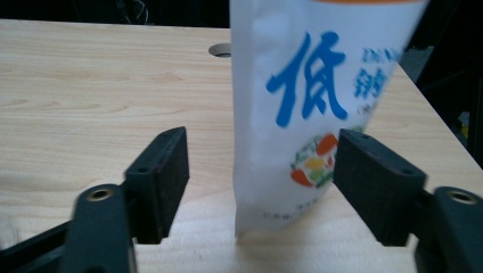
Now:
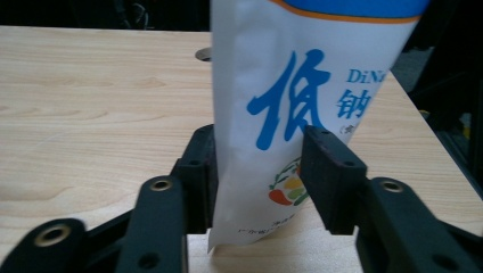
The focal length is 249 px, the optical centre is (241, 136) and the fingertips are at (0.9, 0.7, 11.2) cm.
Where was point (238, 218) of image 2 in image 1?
[262, 201]
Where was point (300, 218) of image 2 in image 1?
[324, 206]
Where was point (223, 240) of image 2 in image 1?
[248, 226]
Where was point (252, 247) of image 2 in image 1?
[277, 233]
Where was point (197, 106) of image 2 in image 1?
[216, 100]
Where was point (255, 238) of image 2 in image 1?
[280, 223]
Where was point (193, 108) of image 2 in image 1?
[212, 103]
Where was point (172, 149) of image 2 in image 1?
[196, 142]
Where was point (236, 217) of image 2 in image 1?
[260, 200]
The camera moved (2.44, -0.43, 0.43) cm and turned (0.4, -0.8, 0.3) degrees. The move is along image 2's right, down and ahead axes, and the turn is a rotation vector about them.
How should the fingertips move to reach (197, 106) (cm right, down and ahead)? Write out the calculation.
In image 1: (216, 100)
Lens distortion: small
Without the rotation = (216, 100) rotated by (-0.4, 0.8, -0.3) degrees = (219, 102)
Disparity in x = 219 - 197 = 22 px
Pixels from centre = 219 - 241 = -22 px
Depth = (focal length · move right - pixels from centre · move ahead) / disparity = (249 · 2.44 - (-22) · 0.43) / 22 = (607.56 - (-9.46)) / 22 = 617.02 / 22 = 28.0 cm
Right of the camera = (x - centre x) · depth / focal length = (197 - 241) · 28.0 / 249 = -4.9 cm
Down from the camera = (y - centre y) · depth / focal length = (106 - 136) · 28.0 / 249 = -3.4 cm
From the fingertips = (right, down, depth) - fingertips = (-4.9, -3.4, 28.0) - (0.9, 0.7, 11.2) = (-5.8, -4.1, 16.8) cm
Between the fingers? no
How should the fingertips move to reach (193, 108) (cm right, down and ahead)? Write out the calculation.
In image 1: (212, 103)
Lens distortion: small
Without the rotation = (212, 103) rotated by (-0.4, 0.8, -0.3) degrees = (215, 105)
Disparity in x = 215 - 193 = 22 px
Pixels from centre = 215 - 241 = -26 px
Depth = (focal length · move right - pixels from centre · move ahead) / disparity = (249 · 2.44 - (-26) · 0.43) / 22 = (607.56 - (-11.18)) / 22 = 618.74 / 22 = 28.1 cm
Right of the camera = (x - centre x) · depth / focal length = (193 - 241) · 28.1 / 249 = -5.4 cm
Down from the camera = (y - centre y) · depth / focal length = (108 - 136) · 28.1 / 249 = -3.2 cm
From the fingertips = (right, down, depth) - fingertips = (-5.4, -3.2, 28.1) - (0.9, 0.7, 11.2) = (-6.3, -3.9, 16.9) cm
Between the fingers? no
